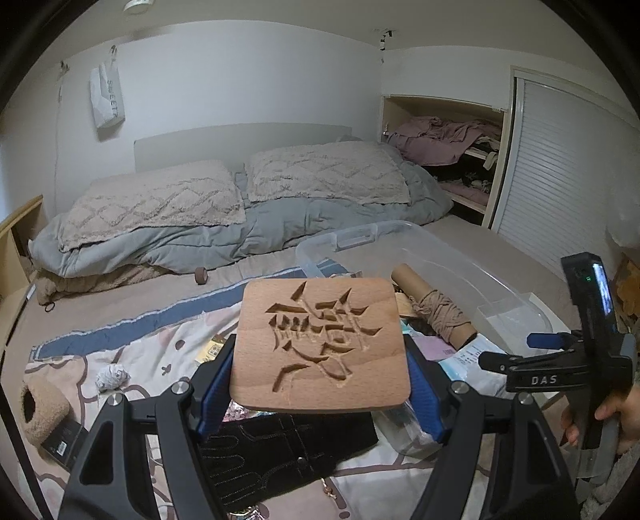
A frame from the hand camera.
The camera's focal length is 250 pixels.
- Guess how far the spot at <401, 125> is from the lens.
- Around 124.8 cm.
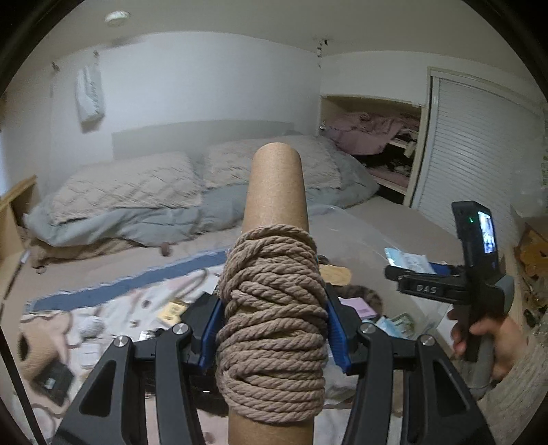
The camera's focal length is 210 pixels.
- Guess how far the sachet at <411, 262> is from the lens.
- Around 24.8 cm.
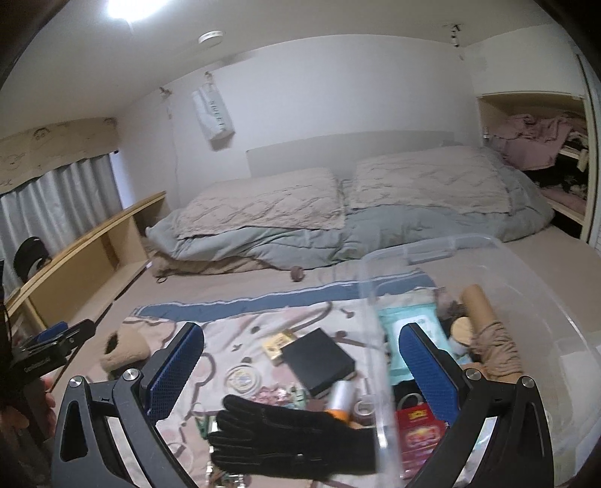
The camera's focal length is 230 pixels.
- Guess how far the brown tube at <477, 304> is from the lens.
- Around 27.7 cm.
